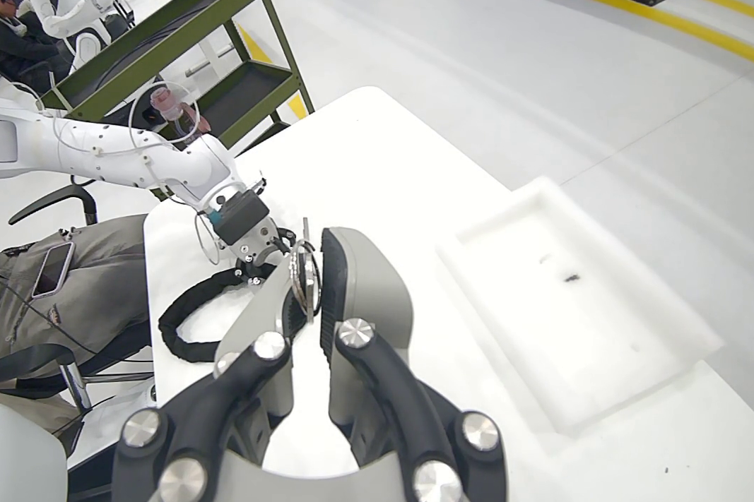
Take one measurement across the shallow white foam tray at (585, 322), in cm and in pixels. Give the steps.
True size: about 24.9 cm
Opposite edges: (509, 197), (643, 392)
Size in pixels = sqrt((643 - 509)^2 + (392 - 197)^2) = 237 px
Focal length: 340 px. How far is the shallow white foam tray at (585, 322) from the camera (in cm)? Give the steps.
Distance from the camera = focal length * true size / size in pixels = 340 * 24.9 / 237 = 35.7 cm
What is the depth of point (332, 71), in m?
2.021
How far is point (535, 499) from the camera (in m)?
0.293
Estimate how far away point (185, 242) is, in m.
0.650
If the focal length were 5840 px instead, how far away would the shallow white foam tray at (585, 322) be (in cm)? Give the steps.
Distance from the camera = focal length * true size / size in pixels = 5840 * 24.9 / 237 = 613.6 cm
